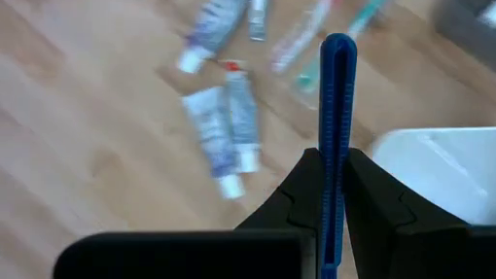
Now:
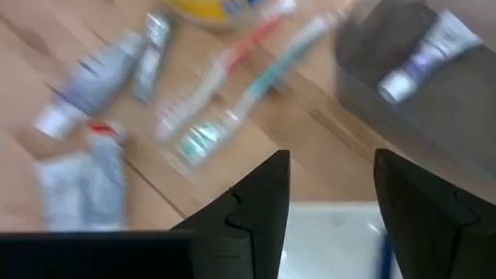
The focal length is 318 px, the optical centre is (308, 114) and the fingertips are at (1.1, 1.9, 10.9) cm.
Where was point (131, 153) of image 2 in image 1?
[254, 85]
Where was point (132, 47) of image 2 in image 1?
out of view
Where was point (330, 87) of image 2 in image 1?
[426, 15]
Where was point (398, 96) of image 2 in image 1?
out of view
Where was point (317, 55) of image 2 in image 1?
out of view
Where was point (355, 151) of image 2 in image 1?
[451, 75]
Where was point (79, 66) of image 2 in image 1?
[202, 11]
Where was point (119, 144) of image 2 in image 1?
[247, 79]
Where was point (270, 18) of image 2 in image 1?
out of view
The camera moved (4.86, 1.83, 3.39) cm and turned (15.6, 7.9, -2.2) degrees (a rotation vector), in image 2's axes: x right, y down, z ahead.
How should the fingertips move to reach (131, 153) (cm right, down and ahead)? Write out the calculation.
Match in image 1: (254, 85)
Lens distortion: small
With the camera's turn undone = (254, 85) rotated by (-15.6, -7.9, 2.2) degrees = (206, 170)
Disparity in x = 206 - 131 = 75 px
Pixels from centre = 206 - 308 = -102 px
Depth = (focal length × move right - pixels from centre × move ahead) / disparity = (318 × 4.86 - (-102) × 3.39) / 75 = (1545.48 - (-345.78)) / 75 = 1891.26 / 75 = 25.2 cm
Right of the camera ≈ -14.2 cm
Down from the camera ≈ 3.2 cm
Offset = (right, down, depth) - fingertips = (-14.2, 3.2, 25.2) - (1.1, 1.9, 10.9) = (-15.3, 1.3, 14.3) cm
Between the fingers? no
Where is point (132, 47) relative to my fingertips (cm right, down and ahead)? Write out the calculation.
Match in image 1: out of view, so can't triangulate
Estimated depth ≈ 24.7 cm
Right of the camera ≈ -13.8 cm
Down from the camera ≈ -5.3 cm
Offset = (right, down, depth) - fingertips = (-13.8, -5.3, 24.7) - (1.1, 1.9, 10.9) = (-14.9, -7.2, 13.8) cm
Between the fingers? no
